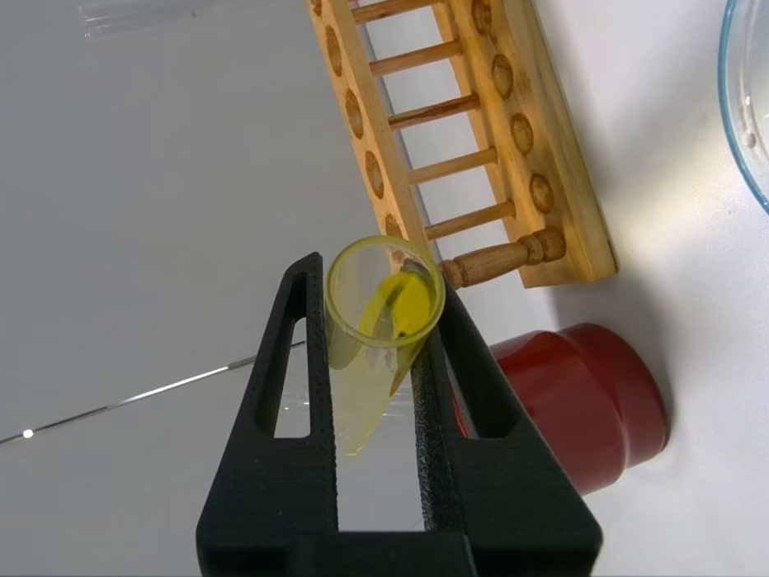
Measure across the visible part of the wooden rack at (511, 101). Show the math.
Physical span ≈ 9.3 cm
Opposite edges: (360, 169), (564, 103)
Span in the image = √((564 - 360)² + (169 - 103)²) = 214 px
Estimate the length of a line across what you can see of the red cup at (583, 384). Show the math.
Physical span ≈ 6.7 cm
Opposite edges: (551, 332), (633, 464)
Span in the image = √((633 - 551)² + (464 - 332)²) = 155 px
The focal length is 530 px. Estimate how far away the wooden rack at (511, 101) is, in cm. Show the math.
Distance = focal length × physical span / span in the image = 530 × 9.3 / 214 = 23.0 cm
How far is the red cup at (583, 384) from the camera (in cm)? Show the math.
Distance = focal length × physical span / span in the image = 530 × 6.7 / 155 = 22.9 cm
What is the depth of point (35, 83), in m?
0.412
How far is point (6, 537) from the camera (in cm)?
40.2
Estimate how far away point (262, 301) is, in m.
0.434
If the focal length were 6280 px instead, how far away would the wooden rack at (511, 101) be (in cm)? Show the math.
Distance = focal length × physical span / span in the image = 6280 × 9.3 / 214 = 272.9 cm
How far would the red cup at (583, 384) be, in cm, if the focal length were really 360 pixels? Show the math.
Distance = focal length × physical span / span in the image = 360 × 6.7 / 155 = 15.6 cm
